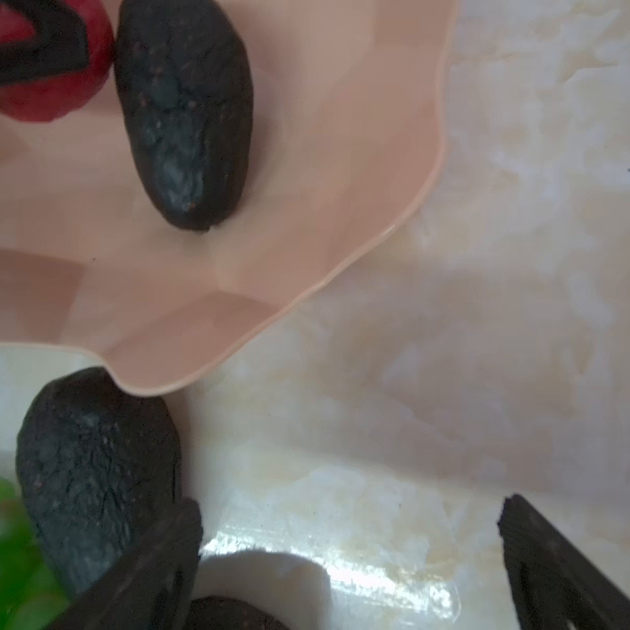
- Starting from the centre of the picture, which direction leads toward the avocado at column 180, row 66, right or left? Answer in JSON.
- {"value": "left"}
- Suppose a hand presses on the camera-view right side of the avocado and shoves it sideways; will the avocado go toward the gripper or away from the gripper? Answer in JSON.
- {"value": "away from the gripper"}
